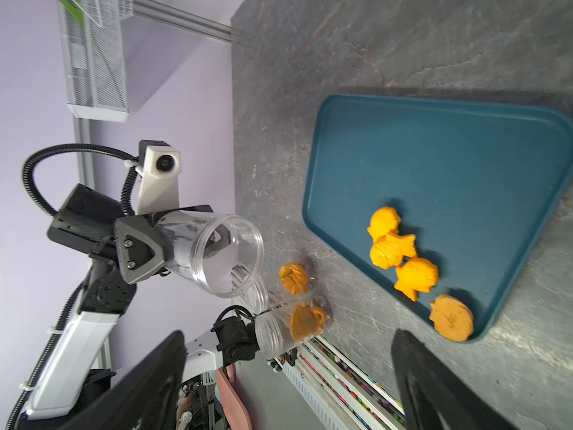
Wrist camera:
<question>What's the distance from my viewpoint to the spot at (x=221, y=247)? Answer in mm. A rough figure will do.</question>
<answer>189</answer>
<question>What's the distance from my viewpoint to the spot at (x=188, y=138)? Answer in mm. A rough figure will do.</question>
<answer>723</answer>
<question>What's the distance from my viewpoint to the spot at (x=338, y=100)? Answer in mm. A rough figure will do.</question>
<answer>372</answer>
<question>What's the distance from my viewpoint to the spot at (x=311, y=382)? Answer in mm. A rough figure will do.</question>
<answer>507</answer>
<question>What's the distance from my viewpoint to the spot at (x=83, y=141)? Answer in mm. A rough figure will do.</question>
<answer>604</answer>
